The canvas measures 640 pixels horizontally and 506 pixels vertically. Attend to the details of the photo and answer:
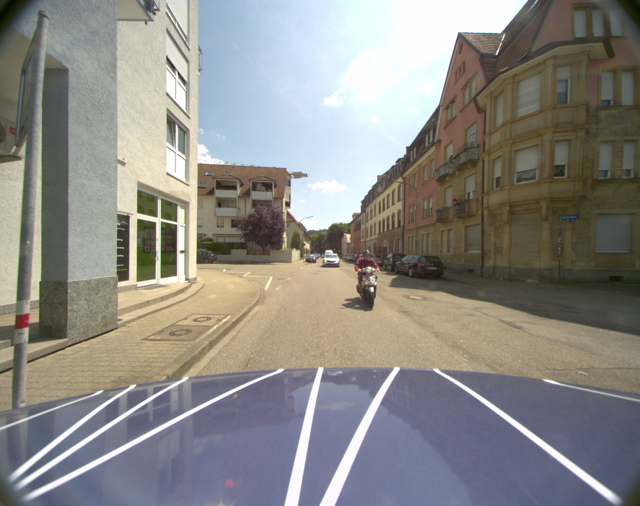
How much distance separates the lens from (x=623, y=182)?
1024 cm

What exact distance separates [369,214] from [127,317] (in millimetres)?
45825

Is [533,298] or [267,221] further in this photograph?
[267,221]

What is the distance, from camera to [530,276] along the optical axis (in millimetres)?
11233

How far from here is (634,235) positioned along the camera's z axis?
1043 cm

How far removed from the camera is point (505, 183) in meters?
11.6

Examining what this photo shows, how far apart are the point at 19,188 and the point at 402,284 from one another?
12279mm

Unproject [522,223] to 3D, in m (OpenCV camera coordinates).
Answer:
(10.29, -1.64, 11.48)

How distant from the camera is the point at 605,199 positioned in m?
10.4

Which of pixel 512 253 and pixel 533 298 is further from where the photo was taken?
pixel 512 253

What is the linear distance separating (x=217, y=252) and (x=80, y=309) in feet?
90.3

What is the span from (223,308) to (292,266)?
1798 centimetres

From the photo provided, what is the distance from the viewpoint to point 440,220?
1746 centimetres

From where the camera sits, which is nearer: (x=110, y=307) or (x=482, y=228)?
(x=110, y=307)

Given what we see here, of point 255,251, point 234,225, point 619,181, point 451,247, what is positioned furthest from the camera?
point 234,225

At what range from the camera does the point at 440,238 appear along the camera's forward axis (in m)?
18.8

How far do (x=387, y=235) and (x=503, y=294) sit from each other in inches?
984

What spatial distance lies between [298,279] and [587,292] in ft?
41.7

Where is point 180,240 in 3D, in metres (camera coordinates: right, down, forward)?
(-5.61, -0.60, 8.92)

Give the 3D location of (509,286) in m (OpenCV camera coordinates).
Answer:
(9.03, 1.49, 10.78)

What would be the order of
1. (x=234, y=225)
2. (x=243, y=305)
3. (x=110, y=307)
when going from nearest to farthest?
1. (x=110, y=307)
2. (x=243, y=305)
3. (x=234, y=225)

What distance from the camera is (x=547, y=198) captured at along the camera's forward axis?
10.4m

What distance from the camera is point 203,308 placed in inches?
237
